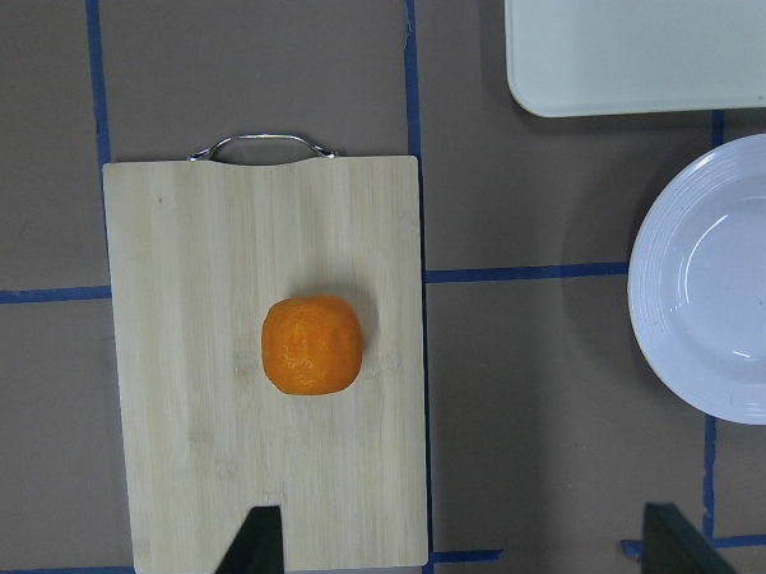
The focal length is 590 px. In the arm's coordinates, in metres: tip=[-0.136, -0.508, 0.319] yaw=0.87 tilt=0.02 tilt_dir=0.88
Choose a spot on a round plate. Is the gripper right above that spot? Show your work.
Round plate: at (723, 255)
Where the gripper would land: (421, 339)
Offset right in the picture ≈ 0.243 m
Offset up in the picture ≈ 0.064 m
Picture right, in the arm's axes = (cos(yaw), sin(yaw)) = (cos(0.87), sin(0.87)) = (0.645, 0.764)
Picture up, in the arm's axes = (-sin(yaw), cos(yaw)) = (-0.764, 0.645)
Move = offset right · picture right + offset up · picture up = 0.243 · (0.645, 0.764) + 0.064 · (-0.764, 0.645) = (0.108, 0.227) m
Target = tip + move = (-0.136, -0.508) + (0.108, 0.227) = (-0.028, -0.281) m
Distance to move = √(0.108² + 0.227²) = 0.251 m
Lined up (within 0.02 m)? 0.251 ≥ 0.02, so no
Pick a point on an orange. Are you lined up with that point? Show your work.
Orange: at (312, 334)
Where the gripper would land: (421, 339)
Offset right in the picture ≈ -0.078 m
Offset up in the picture ≈ 0.013 m
Picture right, in the arm's axes = (cos(yaw), sin(yaw)) = (cos(0.87), sin(0.87)) = (0.645, 0.764)
Picture up, in the arm's axes = (-sin(yaw), cos(yaw)) = (-0.764, 0.645)
Move = offset right · picture right + offset up · picture up = -0.078 · (0.645, 0.764) + 0.013 · (-0.764, 0.645) = (-0.060, -0.051) m
Target = tip + move = (-0.136, -0.508) + (-0.060, -0.051) = (-0.196, -0.559) m
Distance to move = √((-0.060)² + (-0.051)²) = 0.079 m
Lined up (within 0.02 m)? 0.079 ≥ 0.02, so no
